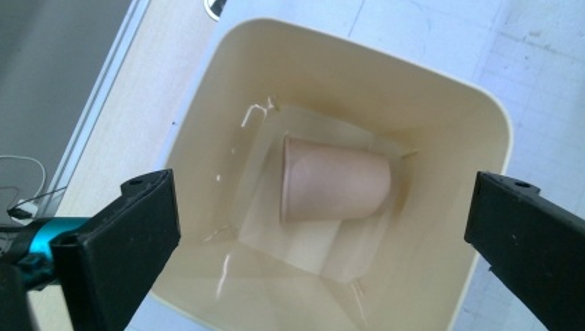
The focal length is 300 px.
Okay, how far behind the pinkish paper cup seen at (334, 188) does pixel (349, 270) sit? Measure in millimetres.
51

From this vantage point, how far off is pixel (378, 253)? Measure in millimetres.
269

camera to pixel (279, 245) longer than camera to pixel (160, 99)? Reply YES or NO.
NO

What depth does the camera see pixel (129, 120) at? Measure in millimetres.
330

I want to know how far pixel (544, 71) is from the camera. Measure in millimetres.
284

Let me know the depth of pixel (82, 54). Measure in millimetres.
1031

